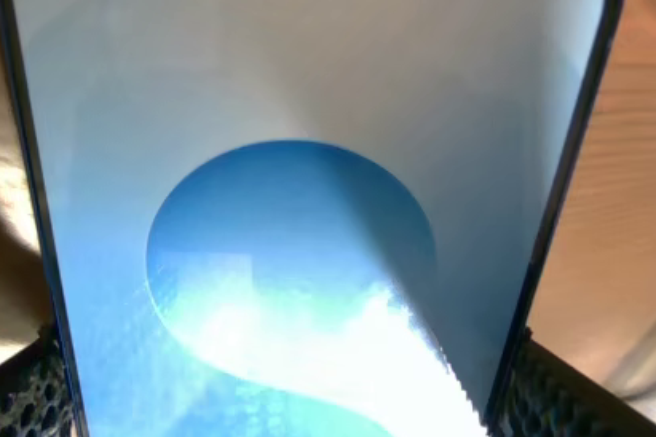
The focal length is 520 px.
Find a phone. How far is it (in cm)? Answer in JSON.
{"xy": [305, 75], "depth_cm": 7.0}
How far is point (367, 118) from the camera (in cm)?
7.3
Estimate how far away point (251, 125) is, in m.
0.073
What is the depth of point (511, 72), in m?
0.071
